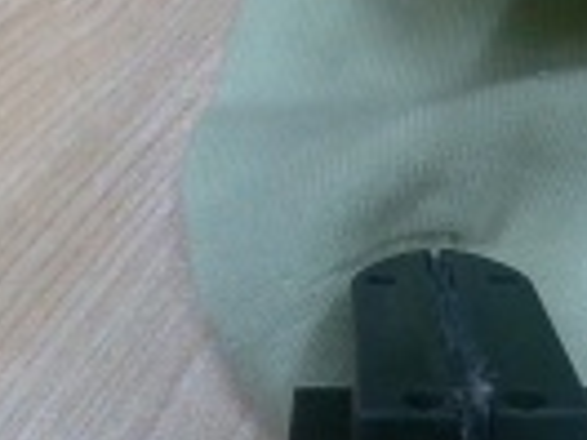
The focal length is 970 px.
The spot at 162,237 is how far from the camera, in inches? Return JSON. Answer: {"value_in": 4.9}
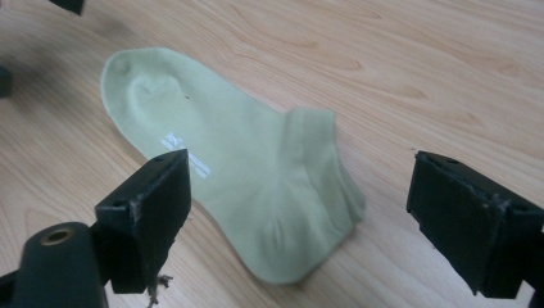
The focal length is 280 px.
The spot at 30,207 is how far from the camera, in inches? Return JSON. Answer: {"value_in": 6.7}
